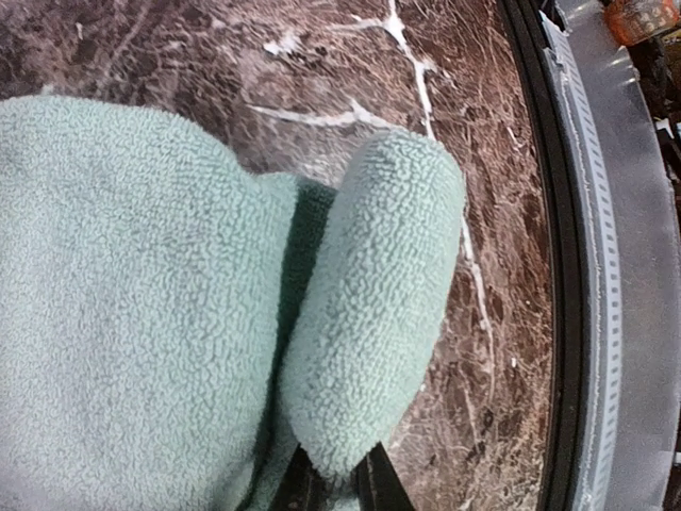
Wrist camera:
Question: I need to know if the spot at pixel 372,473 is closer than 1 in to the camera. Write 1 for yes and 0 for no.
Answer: 0

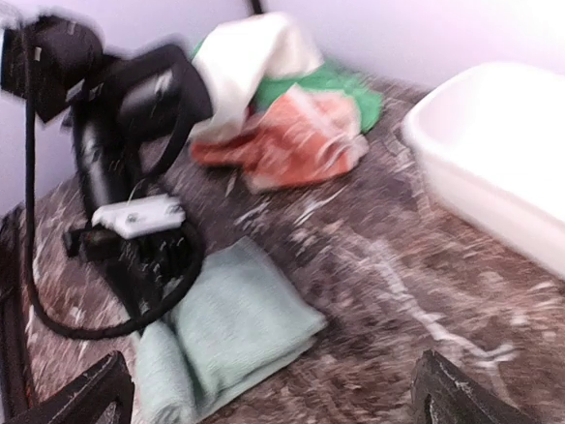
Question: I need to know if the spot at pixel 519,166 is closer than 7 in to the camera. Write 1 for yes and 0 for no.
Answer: 0

